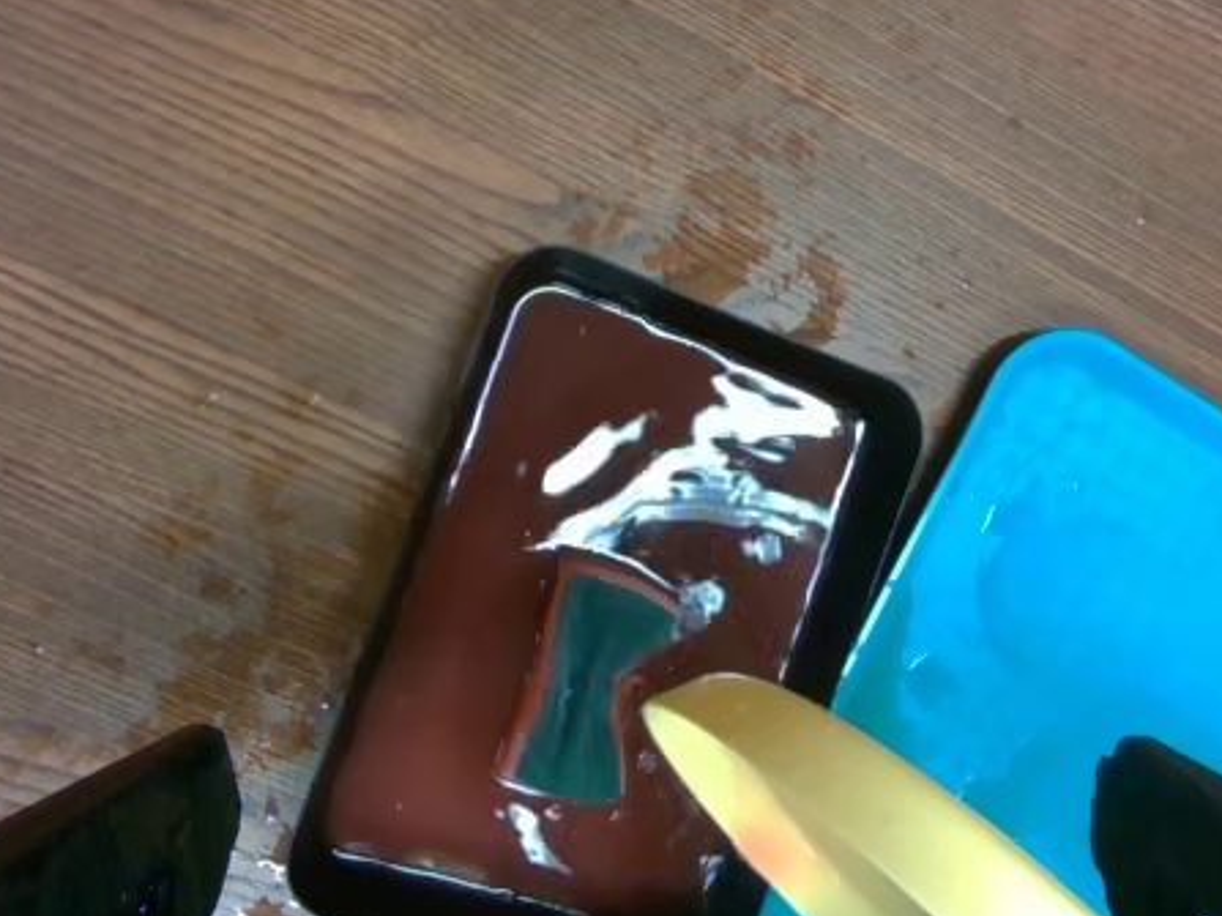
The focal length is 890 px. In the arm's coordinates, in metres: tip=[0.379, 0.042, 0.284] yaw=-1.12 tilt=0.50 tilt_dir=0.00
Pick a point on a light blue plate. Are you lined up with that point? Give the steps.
Light blue plate: at (1152, 586)
Spot straight below the gripper: (513, 533)
Error right in the picture ≈ 0.315 m
Error up in the picture ≈ -0.031 m
Picture right, in the arm's axes = (cos(yaw), sin(yaw)) = (cos(-1.12), sin(-1.12)) = (0.436, -0.900)
Picture up, in the arm's axes = (-sin(yaw), cos(yaw)) = (0.900, 0.436)
Move = error right · picture right + error up · picture up = 0.315 · (0.436, -0.900) + (-0.031) · (0.900, 0.436) = (0.109, -0.297) m
Target = tip + move = (0.379, 0.042) + (0.109, -0.297) = (0.488, -0.255) m
Length of the move = √(0.109² + (-0.297)²) = 0.316 m
Lined up (within 0.02 m)? 0.316 ≥ 0.02, so no
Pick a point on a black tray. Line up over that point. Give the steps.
Black tray: at (356, 892)
Spot straight below the gripper: (513, 533)
Error right in the picture ≈ -0.063 m
Error up in the picture ≈ -0.146 m
Picture right, in the arm's axes = (cos(yaw), sin(yaw)) = (cos(-1.12), sin(-1.12)) = (0.436, -0.900)
Picture up, in the arm's axes = (-sin(yaw), cos(yaw)) = (0.900, 0.436)
Move = error right · picture right + error up · picture up = -0.063 · (0.436, -0.900) + (-0.146) · (0.900, 0.436) = (-0.159, -0.007) m
Target = tip + move = (0.379, 0.042) + (-0.159, -0.007) = (0.220, 0.035) m
Length of the move = √((-0.159)² + (-0.007)²) = 0.159 m
Already lined up (within 0.02 m)? 0.159 ≥ 0.02, so no
